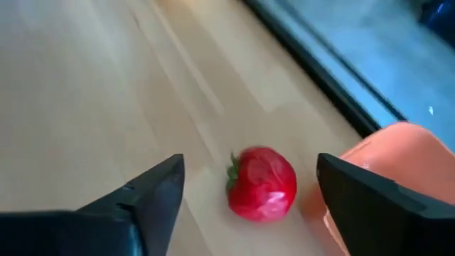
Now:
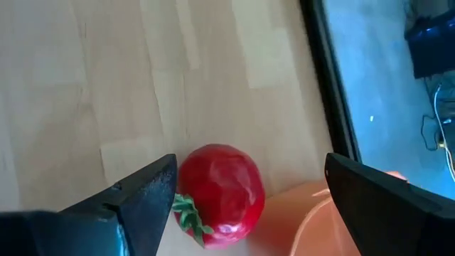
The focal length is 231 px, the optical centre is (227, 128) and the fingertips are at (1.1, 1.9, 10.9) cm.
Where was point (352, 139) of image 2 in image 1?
[369, 120]
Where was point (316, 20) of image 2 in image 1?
[302, 56]
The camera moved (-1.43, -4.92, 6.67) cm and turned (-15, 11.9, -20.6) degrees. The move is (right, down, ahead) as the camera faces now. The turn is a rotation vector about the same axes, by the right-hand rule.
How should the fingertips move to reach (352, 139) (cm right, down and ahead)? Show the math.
In image 1: (369, 120)
Lens distortion: small
Corrected for the turn = (369, 120) rotated by (15, -11.9, 20.6) degrees = (317, 102)
Disparity in y = 102 − 139 = -37 px
Pixels from centre = 102 − 128 = -26 px
Depth = (focal length × move down − pixels from centre × move ahead) / disparity = (231 × (-4.92) − (-26) × 6.67) / (-37) = (-1136.52 − (-173.42)) / (-37) = -963.1 / (-37) = 26.0 cm
Right of the camera ≈ 14.2 cm
Down from the camera ≈ 1.2 cm
Offset = (right, down, depth) − fingertips = (14.2, 1.2, 26.0) − (1.1, 1.9, 10.9) = (13.1, -0.7, 15.1) cm
Between the fingers? no
